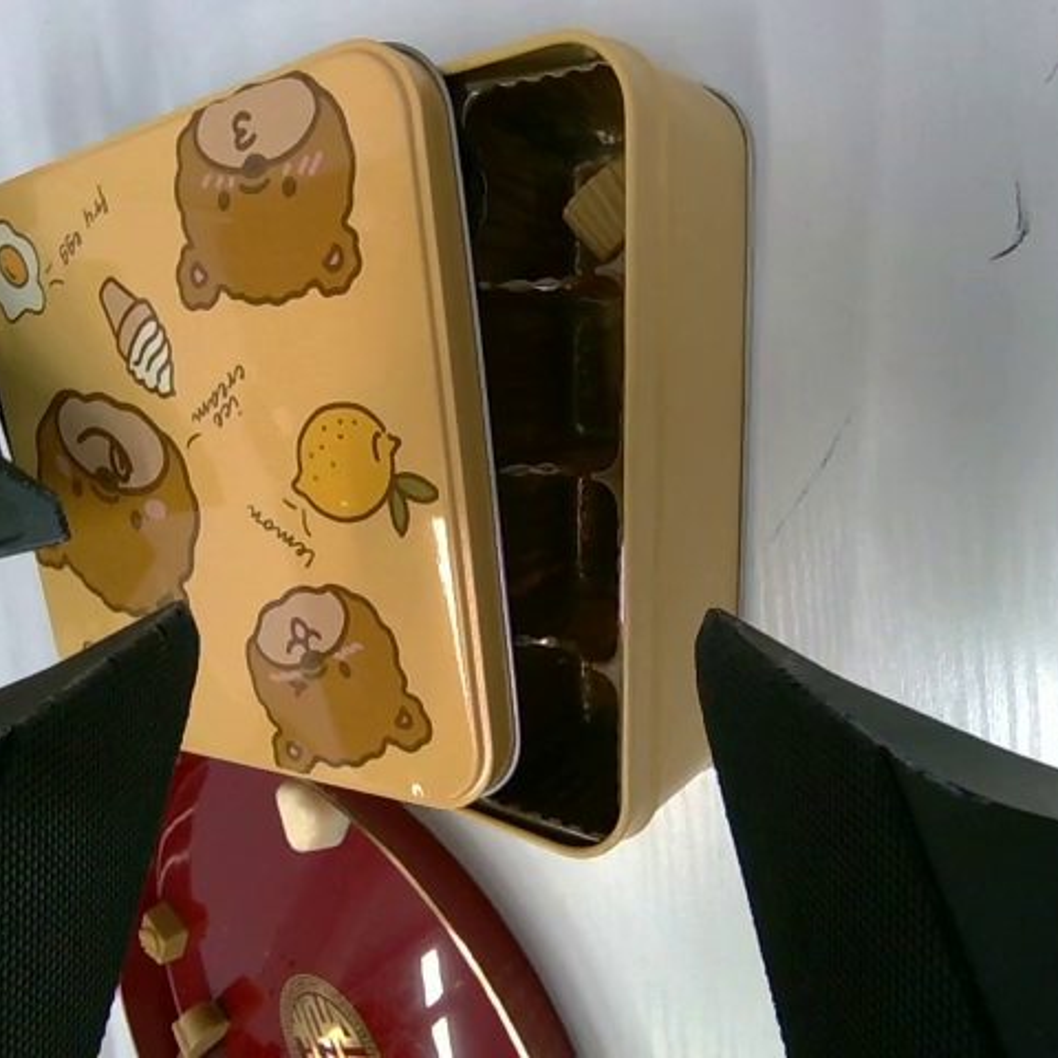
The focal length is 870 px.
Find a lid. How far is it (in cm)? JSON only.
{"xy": [228, 303], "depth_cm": 20.8}
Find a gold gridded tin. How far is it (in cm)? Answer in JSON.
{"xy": [444, 534], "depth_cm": 18.8}
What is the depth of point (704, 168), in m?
0.182
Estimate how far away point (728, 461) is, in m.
0.209
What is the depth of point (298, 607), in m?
0.220
